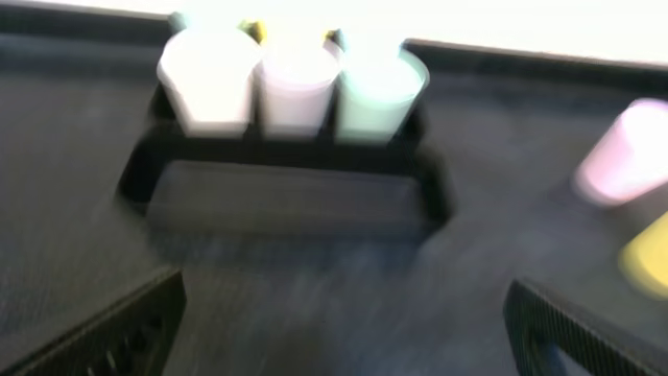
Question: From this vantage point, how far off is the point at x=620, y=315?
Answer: The depth is 31.0 cm.

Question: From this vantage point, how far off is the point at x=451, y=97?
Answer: The depth is 50.2 cm.

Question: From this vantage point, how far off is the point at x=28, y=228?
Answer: The depth is 28.1 cm.

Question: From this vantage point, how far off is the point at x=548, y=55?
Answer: The depth is 54.2 cm.

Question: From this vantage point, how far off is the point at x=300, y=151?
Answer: The depth is 33.7 cm.

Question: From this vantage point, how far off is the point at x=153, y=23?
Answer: The depth is 45.4 cm.

